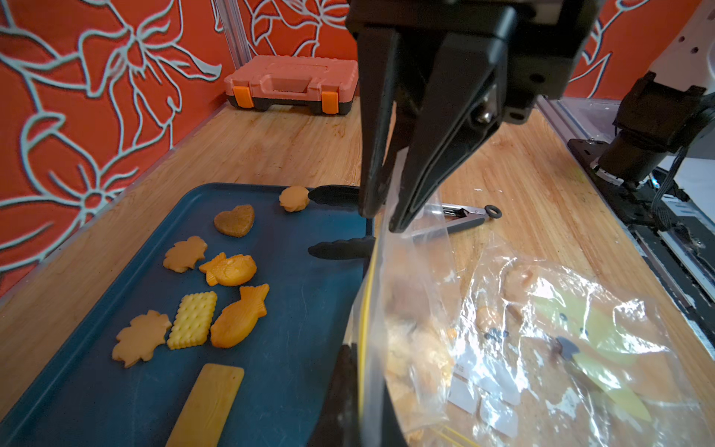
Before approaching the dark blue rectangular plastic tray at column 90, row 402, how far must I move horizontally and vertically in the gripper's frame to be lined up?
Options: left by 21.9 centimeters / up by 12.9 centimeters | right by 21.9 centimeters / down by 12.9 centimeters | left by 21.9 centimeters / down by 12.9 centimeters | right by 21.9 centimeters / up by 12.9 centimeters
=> left by 21.9 centimeters / down by 12.9 centimeters
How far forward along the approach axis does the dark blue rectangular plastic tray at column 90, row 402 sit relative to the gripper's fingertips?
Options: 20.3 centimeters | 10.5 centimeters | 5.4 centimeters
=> 5.4 centimeters
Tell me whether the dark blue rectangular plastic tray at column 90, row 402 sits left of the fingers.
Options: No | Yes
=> Yes
